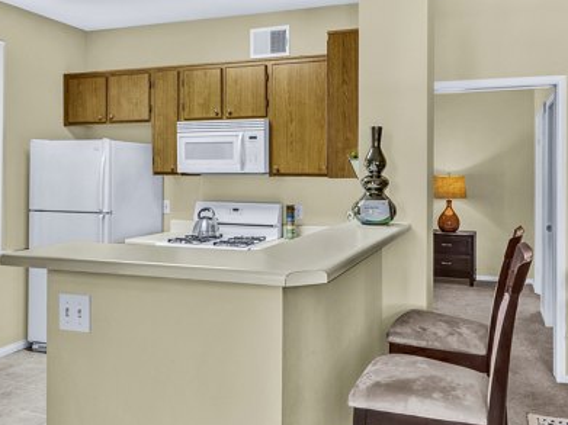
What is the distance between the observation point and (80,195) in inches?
165

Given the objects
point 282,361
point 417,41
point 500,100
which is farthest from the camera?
point 500,100

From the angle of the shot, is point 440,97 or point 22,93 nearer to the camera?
point 22,93

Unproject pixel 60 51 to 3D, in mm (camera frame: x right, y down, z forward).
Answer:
(-1913, -1382, 4699)

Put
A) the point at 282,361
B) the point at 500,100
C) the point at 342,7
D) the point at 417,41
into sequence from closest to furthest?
the point at 282,361, the point at 417,41, the point at 342,7, the point at 500,100

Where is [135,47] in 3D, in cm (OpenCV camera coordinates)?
(-130, -145, 480)

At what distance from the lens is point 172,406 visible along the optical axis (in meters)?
1.61

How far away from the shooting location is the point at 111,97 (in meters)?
4.63

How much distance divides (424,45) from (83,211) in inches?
112

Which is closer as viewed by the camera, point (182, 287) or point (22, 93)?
point (182, 287)

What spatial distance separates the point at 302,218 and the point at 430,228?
1.75 meters

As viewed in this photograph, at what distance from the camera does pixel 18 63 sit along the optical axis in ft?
14.1

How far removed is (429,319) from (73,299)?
1.45 m

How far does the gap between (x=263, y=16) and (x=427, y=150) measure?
2.32m

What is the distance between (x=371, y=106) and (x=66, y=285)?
1.64 meters

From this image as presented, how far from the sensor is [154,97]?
14.7 feet

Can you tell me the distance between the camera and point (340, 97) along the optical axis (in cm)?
348

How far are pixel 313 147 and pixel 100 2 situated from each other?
192 centimetres

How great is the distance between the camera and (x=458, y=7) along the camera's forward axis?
12.5 feet

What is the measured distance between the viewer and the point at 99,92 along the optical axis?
4670 millimetres

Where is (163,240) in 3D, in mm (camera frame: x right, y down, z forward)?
(-933, 211, 4280)

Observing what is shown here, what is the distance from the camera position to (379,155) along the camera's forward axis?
251 cm
